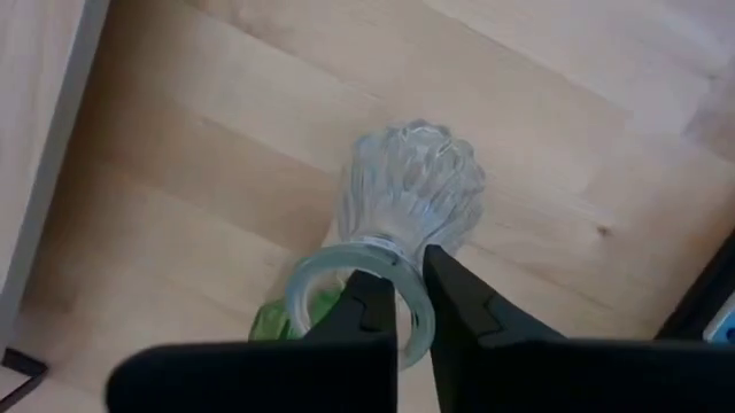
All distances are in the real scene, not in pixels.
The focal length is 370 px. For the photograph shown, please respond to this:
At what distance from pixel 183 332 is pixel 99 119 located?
0.126 m

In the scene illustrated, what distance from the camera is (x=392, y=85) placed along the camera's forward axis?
0.186 meters

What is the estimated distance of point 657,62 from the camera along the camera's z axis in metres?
0.182

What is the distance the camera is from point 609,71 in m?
0.183

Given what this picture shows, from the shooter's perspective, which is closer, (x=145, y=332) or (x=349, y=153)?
(x=349, y=153)

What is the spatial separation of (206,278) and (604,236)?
221 mm

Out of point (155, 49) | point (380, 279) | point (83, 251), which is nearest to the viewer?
point (380, 279)

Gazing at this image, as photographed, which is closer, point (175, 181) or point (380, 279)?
point (380, 279)

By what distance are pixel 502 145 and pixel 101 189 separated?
0.215 meters

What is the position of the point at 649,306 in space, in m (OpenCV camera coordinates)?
(0.161, 0.058, 0.209)

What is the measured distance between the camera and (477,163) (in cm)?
19.4

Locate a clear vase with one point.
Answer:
(412,189)

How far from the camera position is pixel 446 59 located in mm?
183

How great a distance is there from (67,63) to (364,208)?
0.132 m

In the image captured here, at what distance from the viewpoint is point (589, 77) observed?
0.603 ft

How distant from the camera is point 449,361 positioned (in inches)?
2.64

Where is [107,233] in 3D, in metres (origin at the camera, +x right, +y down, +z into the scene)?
(-0.143, 0.016, 0.206)

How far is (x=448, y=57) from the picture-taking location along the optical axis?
0.601ft
